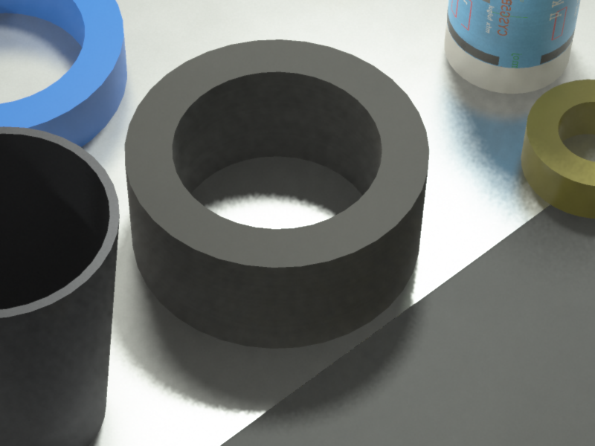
Prompt: distance from camera to the spot at pixel (371, 71)?
Response: 663 mm.

Prompt: Please report the distance between the lens and the spot at pixel (18, 259).
Response: 603 mm.

Prompt: What is the depth value of the spot at pixel (280, 270)?
Response: 605 mm.

Prompt: Guess how far the spot at pixel (130, 156) is from the lens.
Response: 634 mm.

